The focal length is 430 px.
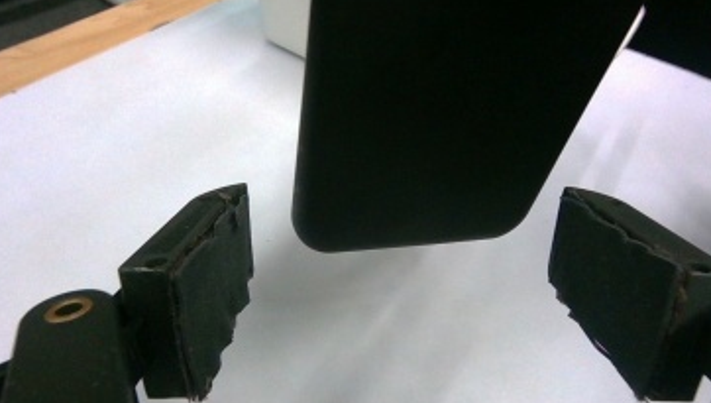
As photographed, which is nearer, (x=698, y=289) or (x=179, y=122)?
(x=698, y=289)

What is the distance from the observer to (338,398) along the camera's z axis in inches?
7.82

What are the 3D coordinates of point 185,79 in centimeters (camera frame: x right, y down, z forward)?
(-13.6, -9.8, 34.4)

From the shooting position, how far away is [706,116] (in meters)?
0.358

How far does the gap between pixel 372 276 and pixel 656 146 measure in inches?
10.19

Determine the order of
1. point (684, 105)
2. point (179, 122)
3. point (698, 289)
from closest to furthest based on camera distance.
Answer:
point (698, 289)
point (179, 122)
point (684, 105)

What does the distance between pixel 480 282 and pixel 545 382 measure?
0.195 ft

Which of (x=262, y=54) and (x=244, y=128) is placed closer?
(x=244, y=128)

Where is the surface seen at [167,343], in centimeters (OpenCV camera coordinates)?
(-3.0, 2.2, 6.8)

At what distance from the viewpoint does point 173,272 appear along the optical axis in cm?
6.6

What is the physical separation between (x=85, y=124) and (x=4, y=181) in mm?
62

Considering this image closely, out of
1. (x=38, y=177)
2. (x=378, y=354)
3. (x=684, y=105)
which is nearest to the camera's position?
(x=378, y=354)

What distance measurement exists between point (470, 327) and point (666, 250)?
16.6cm

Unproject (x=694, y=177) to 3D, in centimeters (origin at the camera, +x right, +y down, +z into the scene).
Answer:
(25.2, -1.8, 30.9)

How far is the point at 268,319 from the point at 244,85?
7.93 inches

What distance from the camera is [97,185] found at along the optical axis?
270 millimetres

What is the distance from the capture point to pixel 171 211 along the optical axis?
0.260m

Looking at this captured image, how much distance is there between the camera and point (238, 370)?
0.204 metres

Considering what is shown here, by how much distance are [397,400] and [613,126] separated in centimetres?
28.2

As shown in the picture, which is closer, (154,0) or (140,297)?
(140,297)

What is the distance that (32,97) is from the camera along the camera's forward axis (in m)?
0.319

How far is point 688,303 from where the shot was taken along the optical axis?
6.6 cm

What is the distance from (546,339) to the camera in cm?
22.3
